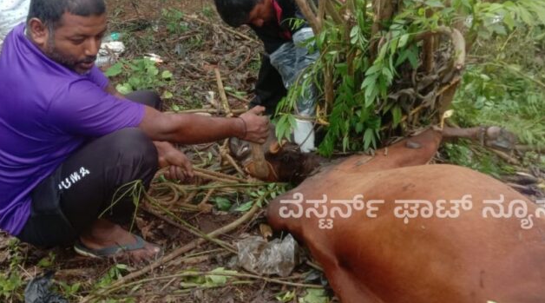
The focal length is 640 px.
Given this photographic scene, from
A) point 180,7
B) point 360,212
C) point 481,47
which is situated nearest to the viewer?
point 360,212

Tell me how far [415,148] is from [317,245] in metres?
0.64

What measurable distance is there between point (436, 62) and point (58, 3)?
140 centimetres

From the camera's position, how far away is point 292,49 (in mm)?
3037

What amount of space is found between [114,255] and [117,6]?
3.92 feet

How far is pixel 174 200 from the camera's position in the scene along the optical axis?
2.73 metres

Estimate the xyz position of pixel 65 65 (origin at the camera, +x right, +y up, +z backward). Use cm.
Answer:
(-71, 29, -218)

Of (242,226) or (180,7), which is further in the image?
(180,7)

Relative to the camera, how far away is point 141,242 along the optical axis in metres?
2.53

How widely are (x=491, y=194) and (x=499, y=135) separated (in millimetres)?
841

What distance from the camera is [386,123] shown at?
260 cm

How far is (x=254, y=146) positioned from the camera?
2622mm

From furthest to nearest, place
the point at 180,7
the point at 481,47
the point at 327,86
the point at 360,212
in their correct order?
the point at 180,7 > the point at 481,47 > the point at 327,86 > the point at 360,212

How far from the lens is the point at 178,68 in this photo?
373 centimetres

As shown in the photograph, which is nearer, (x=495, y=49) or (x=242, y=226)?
(x=242, y=226)

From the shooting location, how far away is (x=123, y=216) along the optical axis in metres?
2.62

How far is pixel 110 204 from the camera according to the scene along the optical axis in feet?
7.86

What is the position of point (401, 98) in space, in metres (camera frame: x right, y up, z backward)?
(0.50, 0.21, -2.47)

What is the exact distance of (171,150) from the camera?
259cm

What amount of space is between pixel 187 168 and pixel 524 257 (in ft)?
4.44

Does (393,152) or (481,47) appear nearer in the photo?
(393,152)

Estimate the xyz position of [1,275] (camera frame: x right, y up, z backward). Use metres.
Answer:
(-0.99, -0.45, -2.35)

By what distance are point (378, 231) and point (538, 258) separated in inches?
18.2
